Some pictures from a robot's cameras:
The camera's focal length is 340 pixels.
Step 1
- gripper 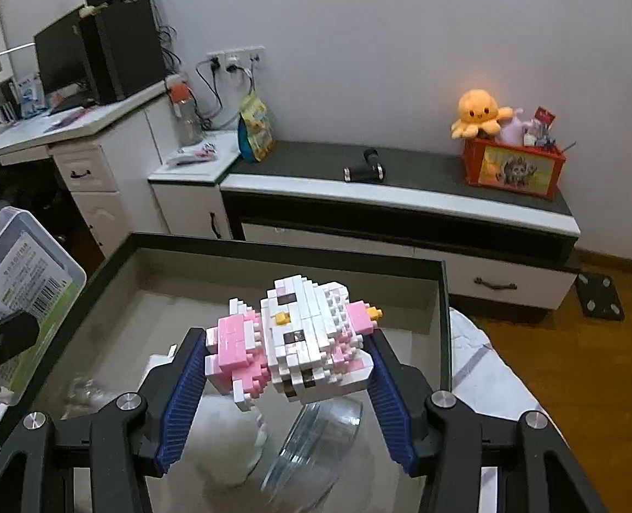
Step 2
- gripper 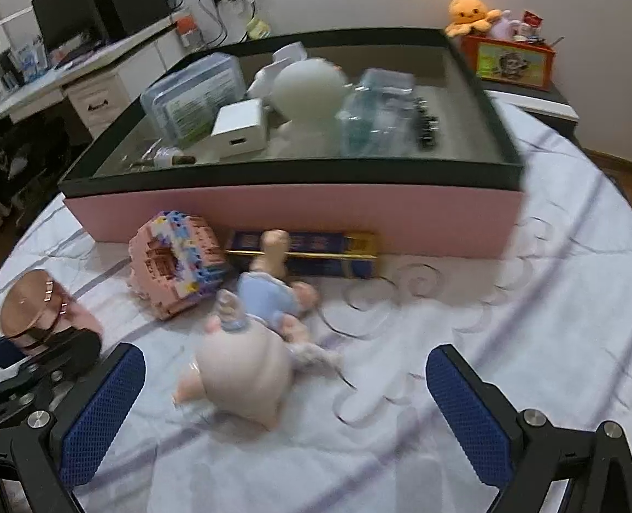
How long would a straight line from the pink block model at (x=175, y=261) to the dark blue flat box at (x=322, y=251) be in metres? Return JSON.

{"value_m": 0.081}

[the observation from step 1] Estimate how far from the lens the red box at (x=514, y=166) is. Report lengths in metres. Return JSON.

{"value_m": 0.898}

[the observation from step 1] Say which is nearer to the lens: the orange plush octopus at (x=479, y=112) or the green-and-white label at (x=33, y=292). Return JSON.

{"value": "green-and-white label"}

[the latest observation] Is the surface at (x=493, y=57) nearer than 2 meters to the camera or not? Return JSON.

{"value": true}

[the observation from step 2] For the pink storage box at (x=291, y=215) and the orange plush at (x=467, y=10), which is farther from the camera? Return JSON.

{"value": "orange plush"}

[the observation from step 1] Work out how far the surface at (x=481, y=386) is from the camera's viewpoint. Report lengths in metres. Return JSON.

{"value_m": 0.212}

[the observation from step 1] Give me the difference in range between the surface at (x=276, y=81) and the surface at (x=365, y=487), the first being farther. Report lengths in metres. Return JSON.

{"value_m": 0.964}

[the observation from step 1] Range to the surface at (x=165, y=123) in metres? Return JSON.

{"value_m": 1.134}

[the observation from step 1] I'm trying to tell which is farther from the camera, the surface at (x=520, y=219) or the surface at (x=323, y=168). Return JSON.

{"value": "surface at (x=323, y=168)"}

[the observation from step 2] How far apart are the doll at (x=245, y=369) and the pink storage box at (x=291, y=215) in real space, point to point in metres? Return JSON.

{"value_m": 0.080}

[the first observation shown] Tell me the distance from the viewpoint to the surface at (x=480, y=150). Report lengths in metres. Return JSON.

{"value_m": 0.904}

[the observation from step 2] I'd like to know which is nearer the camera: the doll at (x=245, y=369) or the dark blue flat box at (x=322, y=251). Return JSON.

{"value": "doll"}

